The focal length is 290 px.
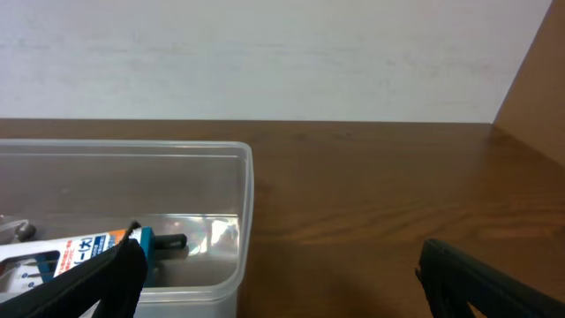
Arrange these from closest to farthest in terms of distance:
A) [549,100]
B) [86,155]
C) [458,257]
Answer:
[458,257] → [86,155] → [549,100]

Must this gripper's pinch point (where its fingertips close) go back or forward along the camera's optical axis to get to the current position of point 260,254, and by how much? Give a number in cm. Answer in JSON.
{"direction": "forward", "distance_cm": 21.6}

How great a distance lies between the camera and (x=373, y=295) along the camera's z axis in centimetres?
27.3

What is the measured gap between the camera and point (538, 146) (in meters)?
0.553

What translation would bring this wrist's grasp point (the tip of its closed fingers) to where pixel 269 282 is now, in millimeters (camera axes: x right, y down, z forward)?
(-10, 88, 187)

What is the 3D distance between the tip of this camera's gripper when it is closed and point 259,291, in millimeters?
202

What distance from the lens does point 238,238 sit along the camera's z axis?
329 mm

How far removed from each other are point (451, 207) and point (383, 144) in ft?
0.602

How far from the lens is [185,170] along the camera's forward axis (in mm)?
324

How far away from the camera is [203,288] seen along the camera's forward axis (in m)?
0.166

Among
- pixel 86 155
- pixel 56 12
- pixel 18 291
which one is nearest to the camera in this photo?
pixel 18 291

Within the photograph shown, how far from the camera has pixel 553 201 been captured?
0.411 metres

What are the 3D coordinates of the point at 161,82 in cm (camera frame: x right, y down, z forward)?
(-23.2, -14.8, 56.2)

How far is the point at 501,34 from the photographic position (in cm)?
55.9

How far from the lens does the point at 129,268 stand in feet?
0.287

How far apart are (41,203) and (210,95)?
33.6 centimetres

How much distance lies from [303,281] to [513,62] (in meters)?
0.639

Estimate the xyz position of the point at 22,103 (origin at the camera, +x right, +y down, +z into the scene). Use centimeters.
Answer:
(-51.1, -10.7, 56.4)

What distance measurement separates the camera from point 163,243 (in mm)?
300

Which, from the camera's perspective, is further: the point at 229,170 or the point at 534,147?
the point at 534,147

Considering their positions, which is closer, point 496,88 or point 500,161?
point 500,161

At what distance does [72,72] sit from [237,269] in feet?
1.850

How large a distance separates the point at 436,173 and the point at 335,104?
24.5cm

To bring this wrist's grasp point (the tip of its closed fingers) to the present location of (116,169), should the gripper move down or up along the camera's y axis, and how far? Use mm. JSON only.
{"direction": "up", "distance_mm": 22}

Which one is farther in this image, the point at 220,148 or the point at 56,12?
the point at 56,12

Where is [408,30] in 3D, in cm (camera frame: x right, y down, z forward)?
(24.6, -24.3, 54.4)

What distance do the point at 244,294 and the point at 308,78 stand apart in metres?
0.434
